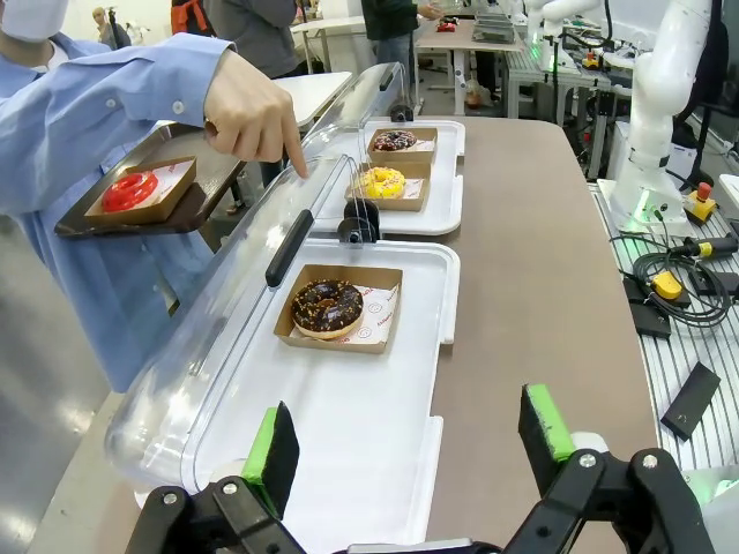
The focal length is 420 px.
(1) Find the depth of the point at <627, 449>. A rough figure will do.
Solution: 37 cm
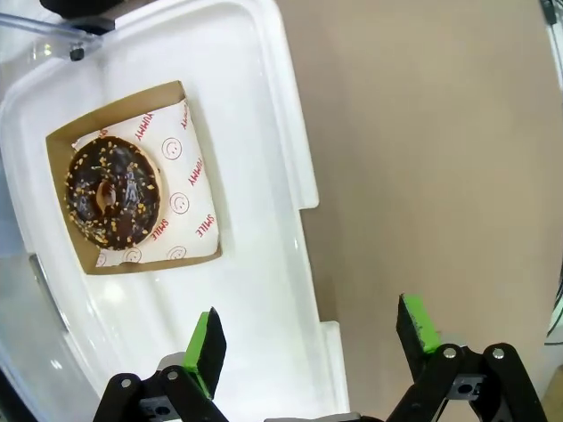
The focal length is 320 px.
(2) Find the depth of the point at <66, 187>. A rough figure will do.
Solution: 23 cm
